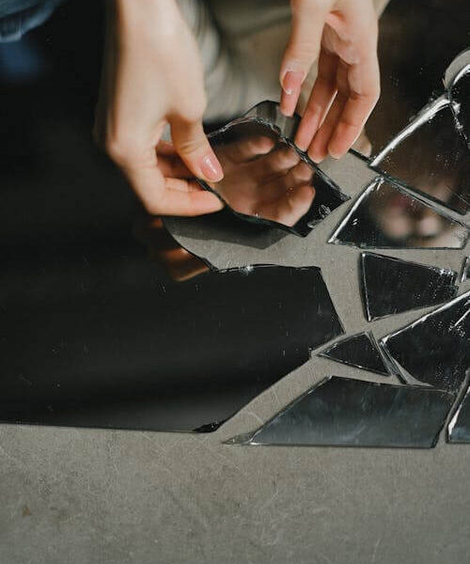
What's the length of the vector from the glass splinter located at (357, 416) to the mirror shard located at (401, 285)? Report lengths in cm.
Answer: It's about 8.3 centimetres.
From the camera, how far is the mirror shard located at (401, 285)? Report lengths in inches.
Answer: 20.2 inches from the camera.
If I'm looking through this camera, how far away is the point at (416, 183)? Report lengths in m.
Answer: The camera is 0.500 metres from the point at (416, 183).
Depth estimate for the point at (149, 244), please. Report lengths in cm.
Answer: The camera is 48.3 centimetres from the point at (149, 244).
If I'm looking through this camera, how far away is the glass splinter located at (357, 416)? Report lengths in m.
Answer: That's 0.525 metres.
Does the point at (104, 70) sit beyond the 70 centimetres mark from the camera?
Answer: Nope
